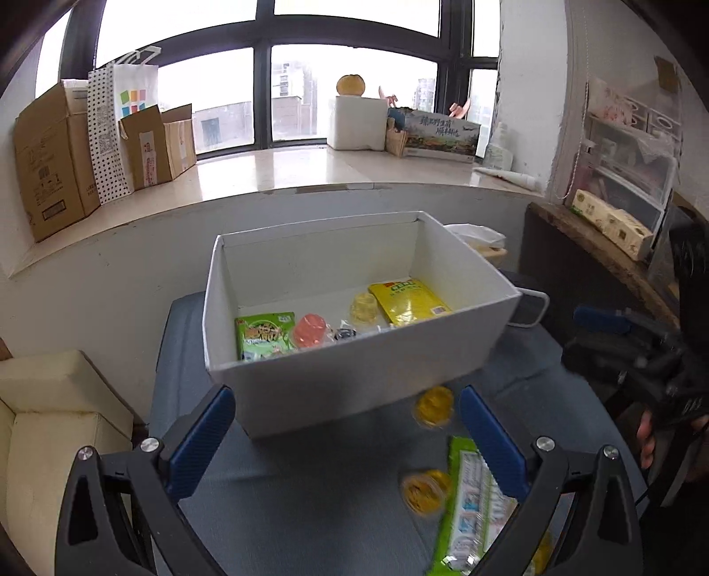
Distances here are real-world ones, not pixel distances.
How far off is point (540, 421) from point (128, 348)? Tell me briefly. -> Around 0.778m.
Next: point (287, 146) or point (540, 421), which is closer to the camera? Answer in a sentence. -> Point (540, 421) is closer to the camera.
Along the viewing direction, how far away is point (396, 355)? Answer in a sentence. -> It's 0.213m away.
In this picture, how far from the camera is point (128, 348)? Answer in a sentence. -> Its depth is about 0.475m.
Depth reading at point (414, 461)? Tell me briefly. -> 0.223m from the camera.
